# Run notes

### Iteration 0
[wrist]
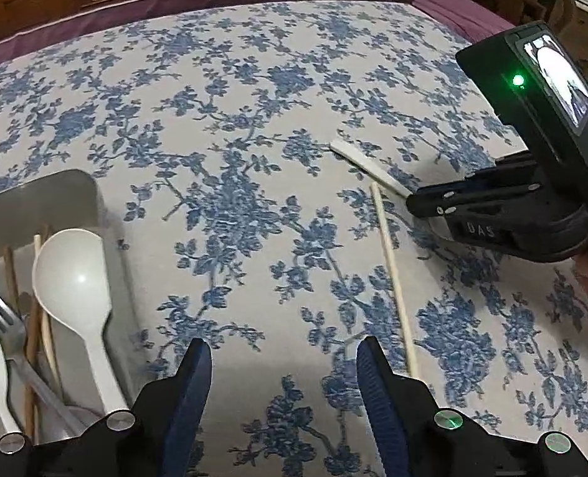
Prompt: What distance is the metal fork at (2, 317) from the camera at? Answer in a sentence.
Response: The metal fork at (2, 317) sits 7.3 inches from the camera.

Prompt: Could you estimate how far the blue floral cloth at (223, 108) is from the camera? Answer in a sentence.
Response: Looking through the camera, the blue floral cloth at (223, 108) is about 13.8 inches away.


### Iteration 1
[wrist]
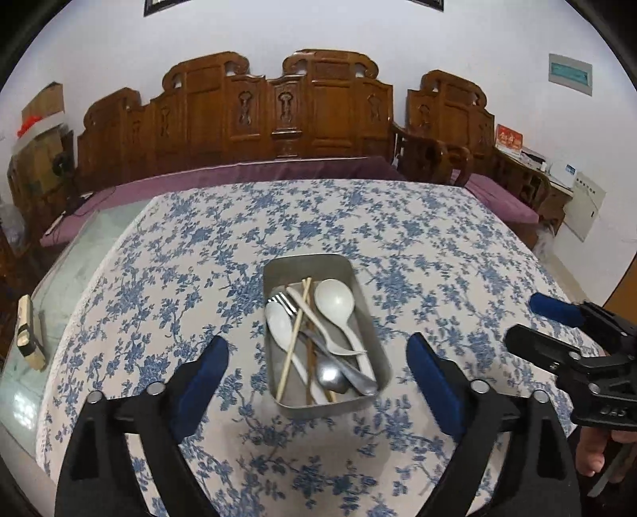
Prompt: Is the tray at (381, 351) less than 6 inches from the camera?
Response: no

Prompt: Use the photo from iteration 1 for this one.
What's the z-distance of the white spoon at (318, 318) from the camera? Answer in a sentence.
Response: The white spoon at (318, 318) sits 12.8 inches from the camera.

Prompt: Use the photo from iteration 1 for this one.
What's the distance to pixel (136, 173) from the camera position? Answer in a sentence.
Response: Pixel (136, 173) appears at a camera distance of 45.2 inches.


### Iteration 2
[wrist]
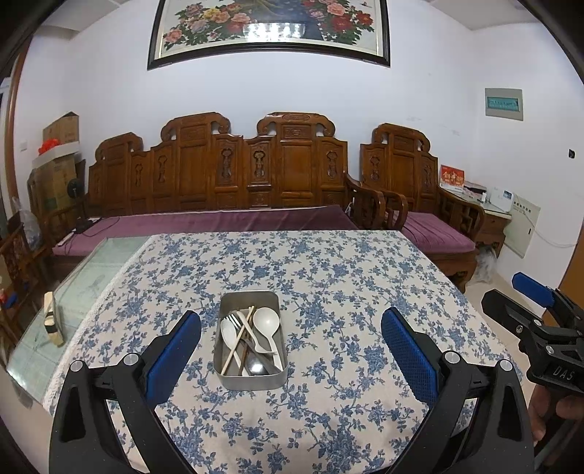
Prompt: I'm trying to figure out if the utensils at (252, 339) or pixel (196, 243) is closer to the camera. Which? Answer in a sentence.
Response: Comparing the utensils at (252, 339) and pixel (196, 243), the smaller distance from the camera belongs to the utensils at (252, 339).

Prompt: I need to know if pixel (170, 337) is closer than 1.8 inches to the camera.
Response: no

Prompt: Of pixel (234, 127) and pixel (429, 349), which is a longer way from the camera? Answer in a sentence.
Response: Of pixel (234, 127) and pixel (429, 349), the camera is farther from pixel (234, 127).

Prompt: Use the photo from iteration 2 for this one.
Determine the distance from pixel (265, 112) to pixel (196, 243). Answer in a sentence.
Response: Measured point to point, pixel (265, 112) and pixel (196, 243) are 42.0 inches apart.

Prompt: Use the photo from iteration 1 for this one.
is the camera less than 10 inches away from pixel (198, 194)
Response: no

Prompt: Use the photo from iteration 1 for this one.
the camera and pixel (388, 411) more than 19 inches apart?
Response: no

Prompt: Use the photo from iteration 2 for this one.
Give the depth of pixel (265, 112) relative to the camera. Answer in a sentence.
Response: The estimated depth of pixel (265, 112) from the camera is 51.9 inches.

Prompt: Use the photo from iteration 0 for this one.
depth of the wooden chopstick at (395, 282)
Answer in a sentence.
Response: The wooden chopstick at (395, 282) appears at a camera distance of 9.4 inches.

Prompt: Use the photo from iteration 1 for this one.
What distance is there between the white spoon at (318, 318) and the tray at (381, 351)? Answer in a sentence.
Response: The distance of the white spoon at (318, 318) from the tray at (381, 351) is about 4.2 inches.

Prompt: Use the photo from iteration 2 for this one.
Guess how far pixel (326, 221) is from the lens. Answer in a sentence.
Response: Along the camera's viewing axis, pixel (326, 221) is 51.0 inches out.

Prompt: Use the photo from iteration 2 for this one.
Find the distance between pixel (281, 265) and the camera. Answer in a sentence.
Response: Along the camera's viewing axis, pixel (281, 265) is 26.5 inches out.

